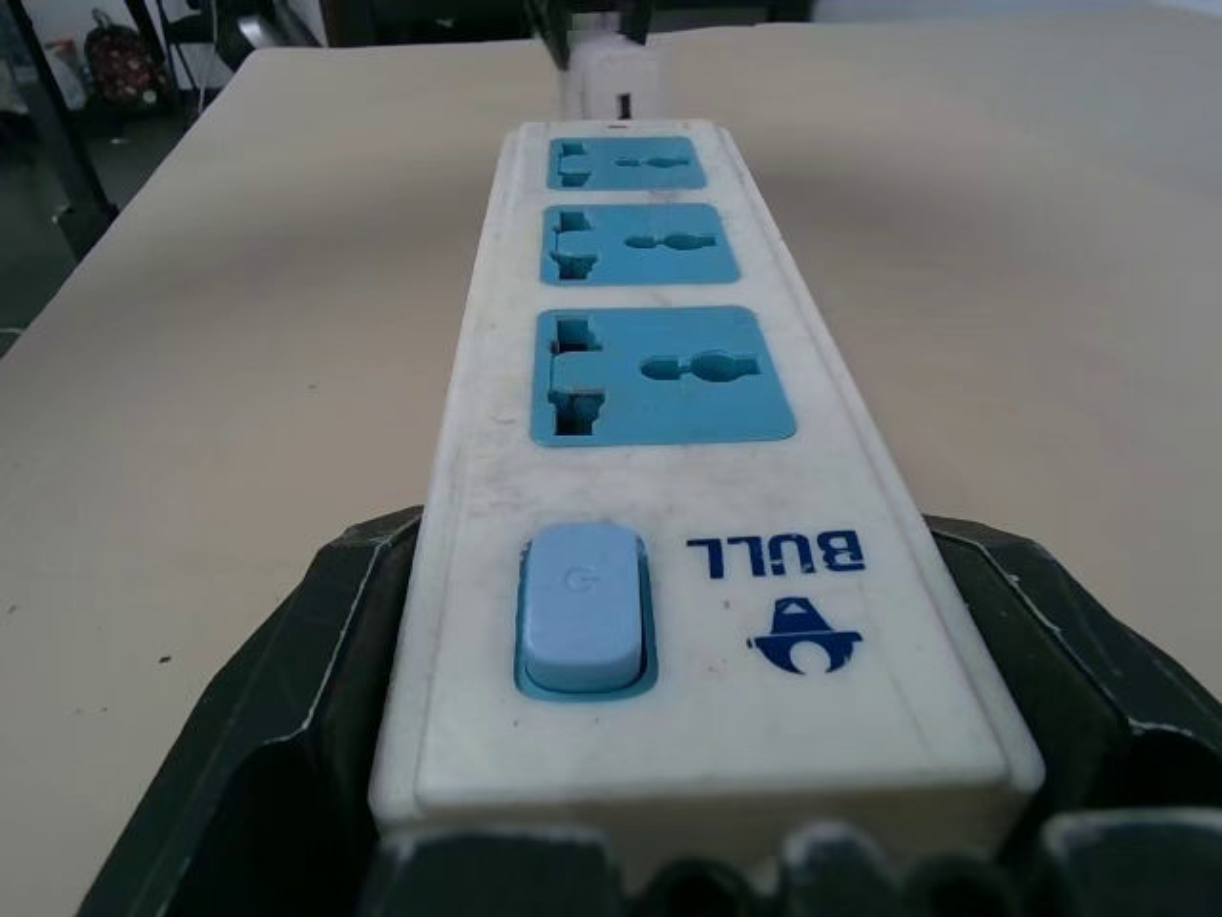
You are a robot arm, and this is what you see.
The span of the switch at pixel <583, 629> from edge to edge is one centimetre.
